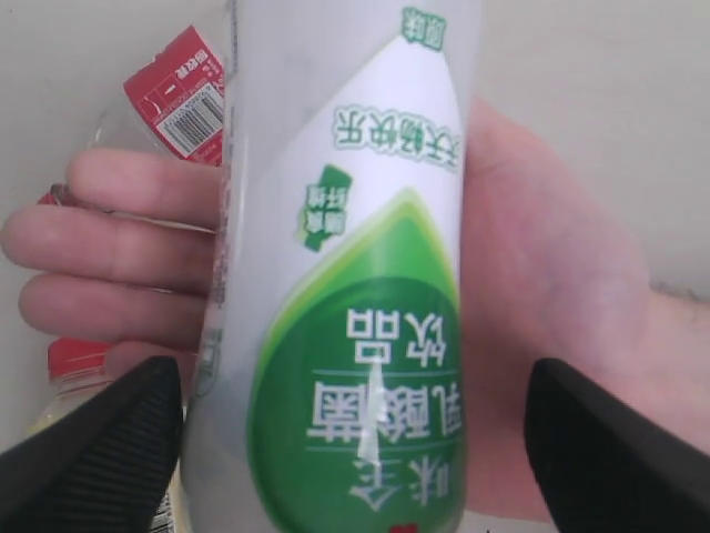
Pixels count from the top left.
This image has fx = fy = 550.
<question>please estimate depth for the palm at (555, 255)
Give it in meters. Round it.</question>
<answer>0.13m.</answer>
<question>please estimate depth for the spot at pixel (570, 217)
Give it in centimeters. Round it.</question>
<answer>Maybe 13cm.</answer>
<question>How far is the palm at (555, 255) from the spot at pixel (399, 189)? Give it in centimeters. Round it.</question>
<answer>Approximately 5cm.</answer>
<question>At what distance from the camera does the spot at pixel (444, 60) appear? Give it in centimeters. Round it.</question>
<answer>The spot at pixel (444, 60) sits about 10cm away.</answer>
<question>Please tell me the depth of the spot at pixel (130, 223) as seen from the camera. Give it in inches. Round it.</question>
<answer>Estimated at 6in.</answer>
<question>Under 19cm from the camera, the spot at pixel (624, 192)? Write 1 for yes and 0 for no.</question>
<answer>0</answer>
